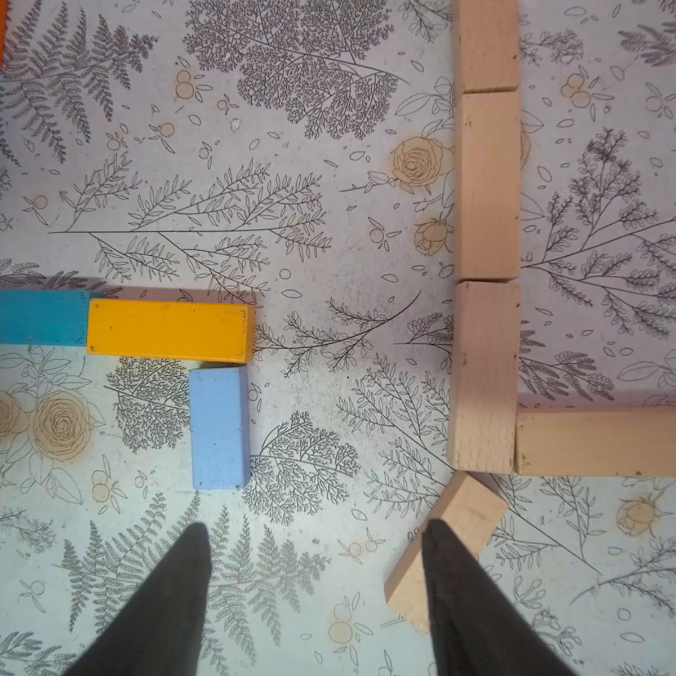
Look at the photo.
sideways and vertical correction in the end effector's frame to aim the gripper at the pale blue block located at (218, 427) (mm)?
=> You'd move 53 mm to the left and 47 mm down.
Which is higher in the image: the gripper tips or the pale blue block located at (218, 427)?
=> In the image, the pale blue block located at (218, 427) appears higher than the gripper tips.
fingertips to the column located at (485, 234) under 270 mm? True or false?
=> true
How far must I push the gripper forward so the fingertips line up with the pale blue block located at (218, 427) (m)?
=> Looks like 0.10 m.
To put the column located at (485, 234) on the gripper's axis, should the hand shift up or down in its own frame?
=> In the end effector's frame, the vertical direction toward the column located at (485, 234) is up.
